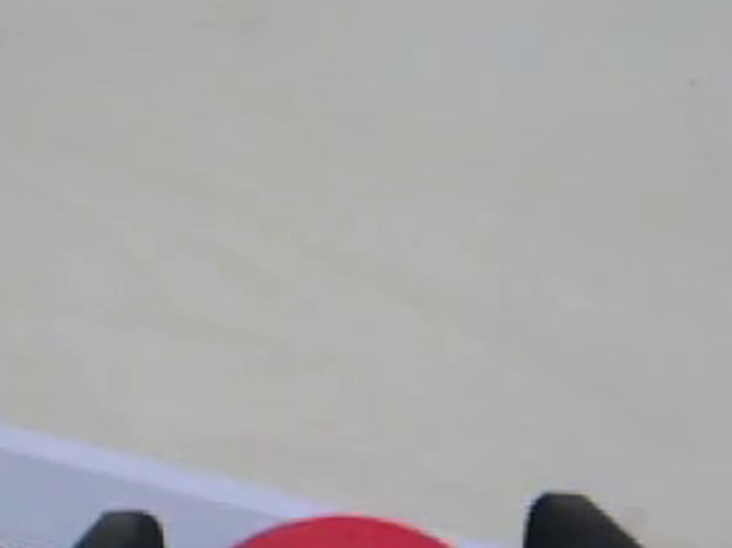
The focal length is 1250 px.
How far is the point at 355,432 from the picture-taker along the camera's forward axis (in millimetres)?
209

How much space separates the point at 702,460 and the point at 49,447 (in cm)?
10.8

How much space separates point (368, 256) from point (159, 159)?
0.044m

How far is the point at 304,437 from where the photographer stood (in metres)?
0.209

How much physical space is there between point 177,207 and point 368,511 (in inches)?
2.60

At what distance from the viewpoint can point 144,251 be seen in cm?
22.5

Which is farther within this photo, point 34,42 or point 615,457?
point 34,42

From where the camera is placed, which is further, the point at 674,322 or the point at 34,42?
the point at 34,42

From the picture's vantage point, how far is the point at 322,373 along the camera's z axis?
0.213m

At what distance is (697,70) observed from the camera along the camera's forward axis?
0.233 meters

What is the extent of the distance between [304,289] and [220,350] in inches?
0.72

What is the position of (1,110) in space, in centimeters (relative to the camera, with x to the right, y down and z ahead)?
(-7.0, -3.1, 23.8)

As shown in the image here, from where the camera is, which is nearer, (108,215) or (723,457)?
(723,457)

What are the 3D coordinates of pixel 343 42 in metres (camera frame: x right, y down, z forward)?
(-0.004, -0.044, 0.240)

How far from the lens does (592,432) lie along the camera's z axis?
20.7 cm

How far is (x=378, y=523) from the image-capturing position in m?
0.109

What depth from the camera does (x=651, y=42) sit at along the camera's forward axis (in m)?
0.236

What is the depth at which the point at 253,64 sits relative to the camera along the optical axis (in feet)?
0.784

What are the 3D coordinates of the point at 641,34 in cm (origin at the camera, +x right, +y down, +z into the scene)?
(5.0, -4.4, 23.7)

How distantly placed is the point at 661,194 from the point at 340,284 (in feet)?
0.191

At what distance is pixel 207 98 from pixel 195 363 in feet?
0.174
